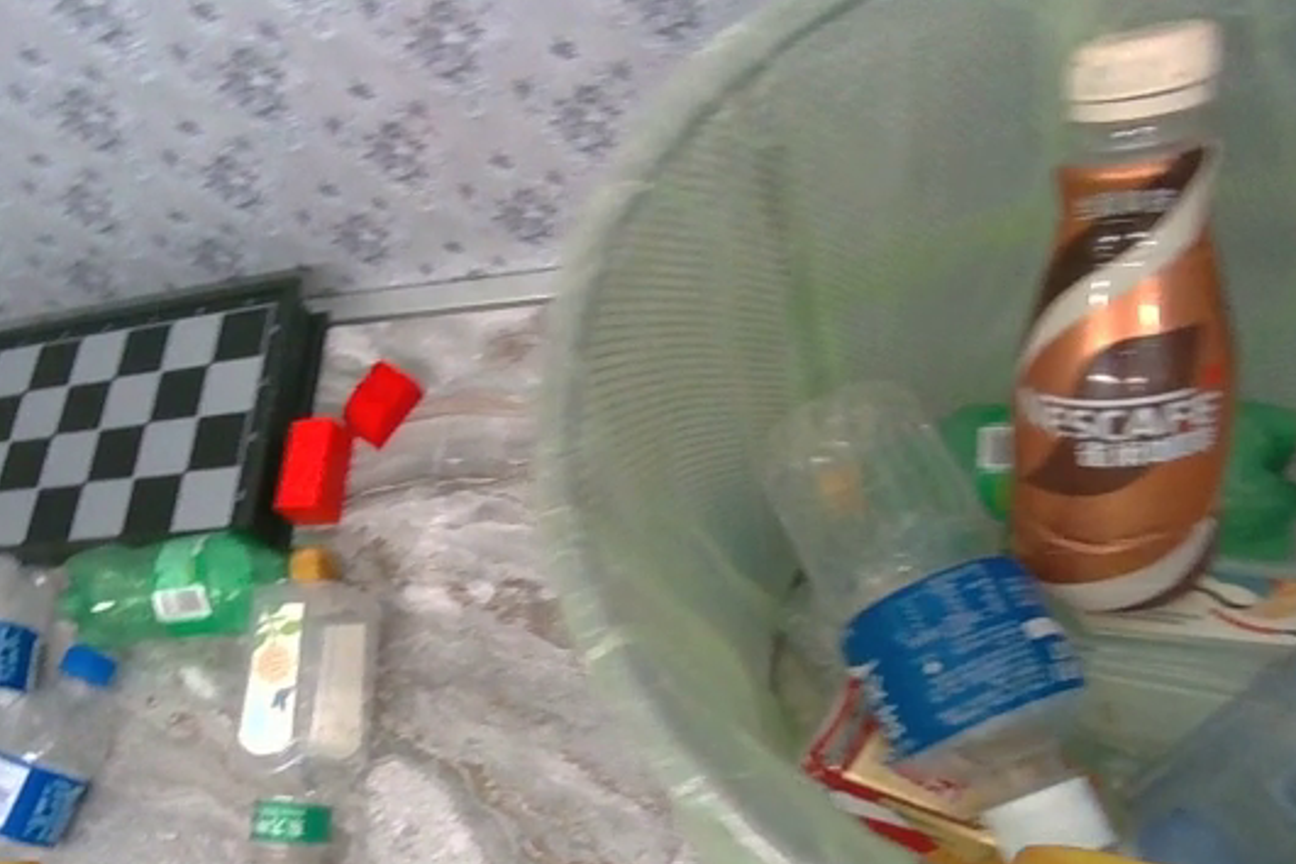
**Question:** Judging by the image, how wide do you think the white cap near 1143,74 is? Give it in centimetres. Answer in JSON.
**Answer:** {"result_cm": 2.1}

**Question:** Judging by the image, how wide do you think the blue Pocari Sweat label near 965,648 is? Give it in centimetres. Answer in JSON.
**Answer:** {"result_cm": 5.8}

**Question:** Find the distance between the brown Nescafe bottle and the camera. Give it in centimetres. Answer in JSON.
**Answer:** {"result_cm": 26.6}

